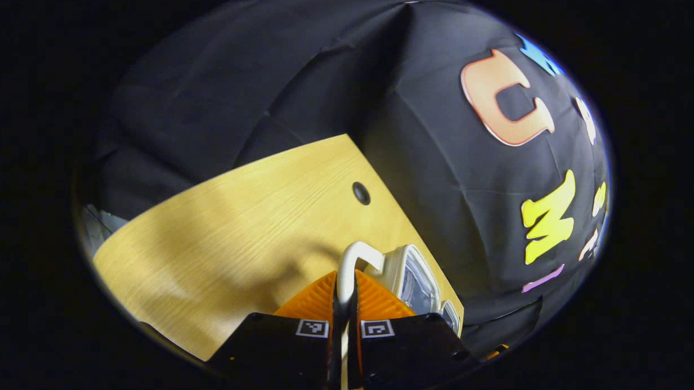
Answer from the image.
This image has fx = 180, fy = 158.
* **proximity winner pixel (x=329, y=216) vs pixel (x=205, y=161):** Pixel (x=329, y=216).
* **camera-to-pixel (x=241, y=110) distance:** 372 millimeters.
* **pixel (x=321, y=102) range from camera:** 425 millimeters.
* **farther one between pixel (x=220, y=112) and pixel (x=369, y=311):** Pixel (x=220, y=112).
